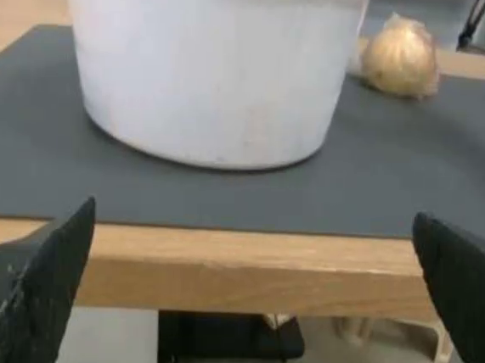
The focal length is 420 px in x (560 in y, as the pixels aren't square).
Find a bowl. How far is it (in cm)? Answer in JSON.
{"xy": [212, 54], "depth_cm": 23.8}
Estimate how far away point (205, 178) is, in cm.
27.3
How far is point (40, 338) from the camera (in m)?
0.095
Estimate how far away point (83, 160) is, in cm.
26.8
